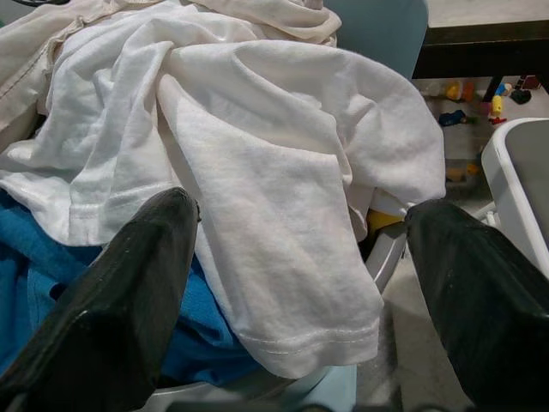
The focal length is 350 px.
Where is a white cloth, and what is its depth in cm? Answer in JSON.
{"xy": [283, 133], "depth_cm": 13.7}
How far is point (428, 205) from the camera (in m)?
0.097
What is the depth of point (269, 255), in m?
0.124
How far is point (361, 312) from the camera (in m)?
0.132
